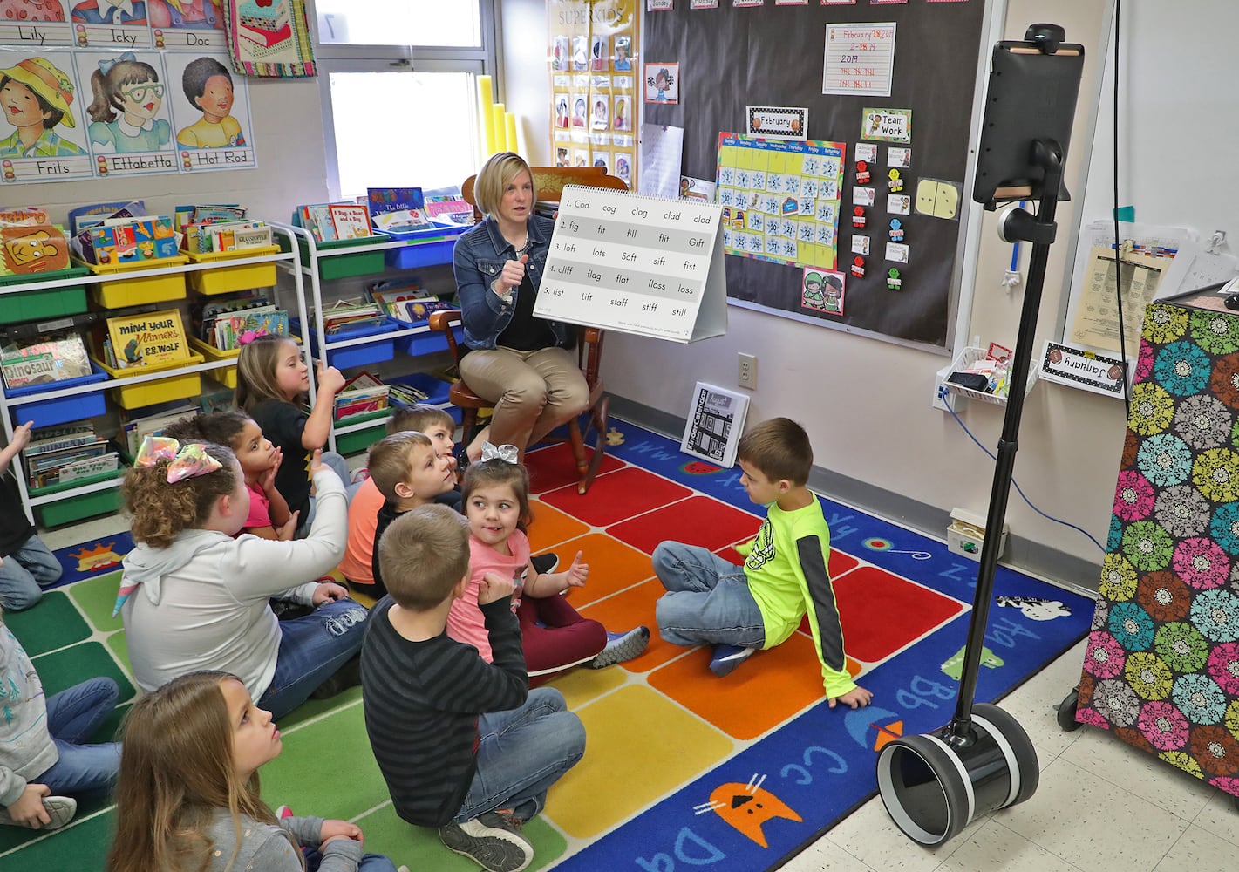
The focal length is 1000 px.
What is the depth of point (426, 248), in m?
4.09
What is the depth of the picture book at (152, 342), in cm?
353.3
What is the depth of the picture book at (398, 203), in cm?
418.0
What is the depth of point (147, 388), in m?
3.57
